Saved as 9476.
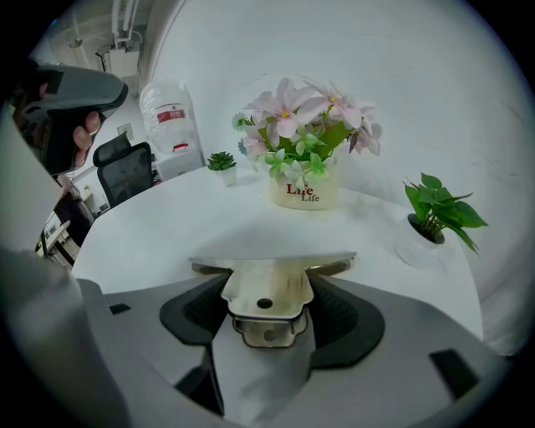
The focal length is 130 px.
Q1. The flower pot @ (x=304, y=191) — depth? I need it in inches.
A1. 7.3 in

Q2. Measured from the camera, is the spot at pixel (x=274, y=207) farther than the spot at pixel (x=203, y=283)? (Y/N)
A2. Y

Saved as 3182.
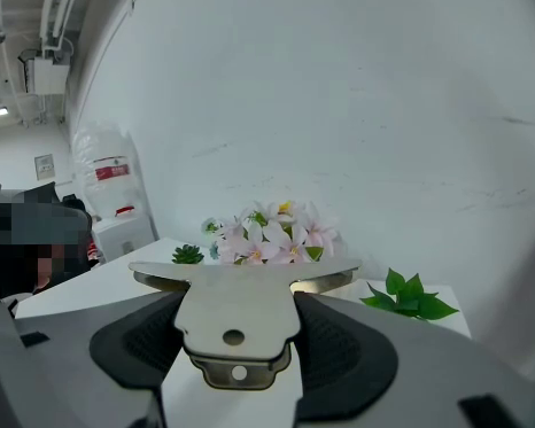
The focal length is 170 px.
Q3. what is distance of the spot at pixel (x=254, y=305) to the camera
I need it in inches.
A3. 3.2 in

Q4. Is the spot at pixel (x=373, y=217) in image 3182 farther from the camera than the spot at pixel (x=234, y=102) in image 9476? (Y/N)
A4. N

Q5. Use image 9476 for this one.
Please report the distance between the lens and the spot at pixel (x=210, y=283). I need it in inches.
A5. 3.3 in

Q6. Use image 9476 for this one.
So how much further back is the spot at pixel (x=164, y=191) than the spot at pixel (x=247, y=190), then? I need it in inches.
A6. 3.1 in

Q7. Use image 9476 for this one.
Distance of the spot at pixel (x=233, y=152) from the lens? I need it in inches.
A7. 20.9 in

